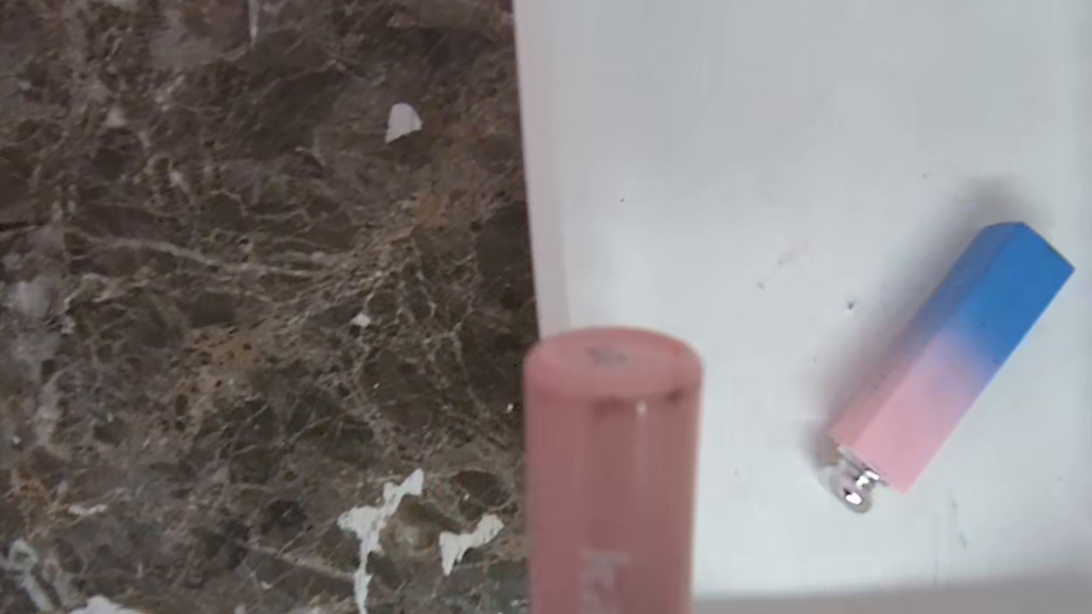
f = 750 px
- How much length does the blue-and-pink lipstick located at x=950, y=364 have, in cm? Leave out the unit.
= 7.9
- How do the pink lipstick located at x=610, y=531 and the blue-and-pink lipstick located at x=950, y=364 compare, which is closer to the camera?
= pink lipstick
